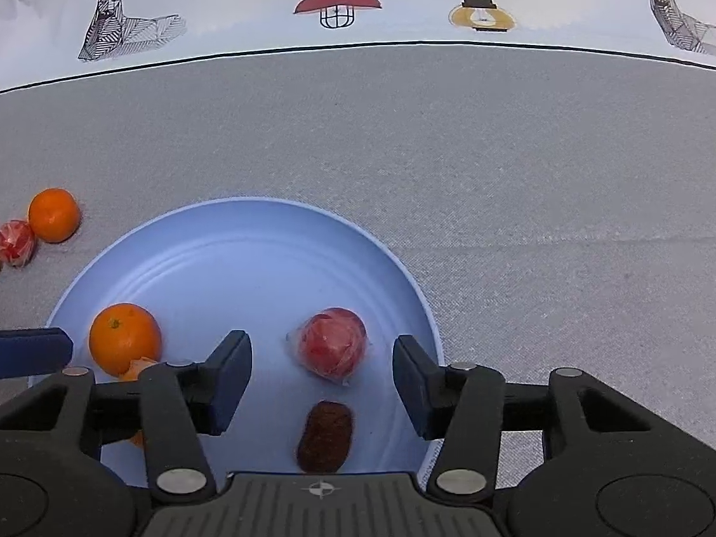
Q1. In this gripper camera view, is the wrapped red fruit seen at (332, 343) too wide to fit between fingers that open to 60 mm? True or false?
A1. false

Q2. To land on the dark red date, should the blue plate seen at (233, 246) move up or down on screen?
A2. down

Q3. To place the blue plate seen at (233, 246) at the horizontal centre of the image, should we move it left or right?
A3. right

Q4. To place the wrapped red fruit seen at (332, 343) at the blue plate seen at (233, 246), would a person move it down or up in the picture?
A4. up

